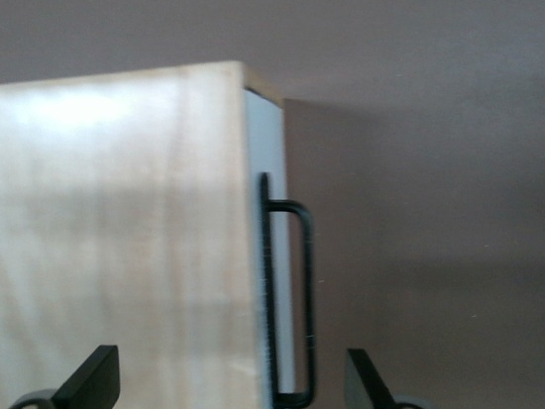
(1) Q: in the gripper's frame, how should the end effector translate to align with the handle @ <283, 399>, in cm?
Solution: right by 3.2 and down by 9.1
(2) Along the gripper's axis, how far is the handle @ <283, 399> ahead of the jaws, in cm? Digits only.
Solution: 13.6
